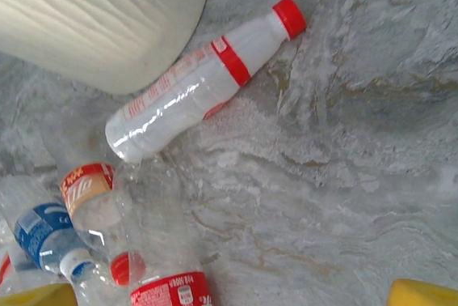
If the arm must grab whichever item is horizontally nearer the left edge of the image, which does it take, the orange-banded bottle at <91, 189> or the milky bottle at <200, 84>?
the orange-banded bottle
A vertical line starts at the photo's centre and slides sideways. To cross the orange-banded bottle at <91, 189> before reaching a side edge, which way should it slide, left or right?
left
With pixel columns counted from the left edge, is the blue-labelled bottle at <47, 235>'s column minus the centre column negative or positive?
negative
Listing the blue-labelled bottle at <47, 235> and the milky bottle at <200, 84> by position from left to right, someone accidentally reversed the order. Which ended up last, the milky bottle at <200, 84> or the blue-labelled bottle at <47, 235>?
the blue-labelled bottle
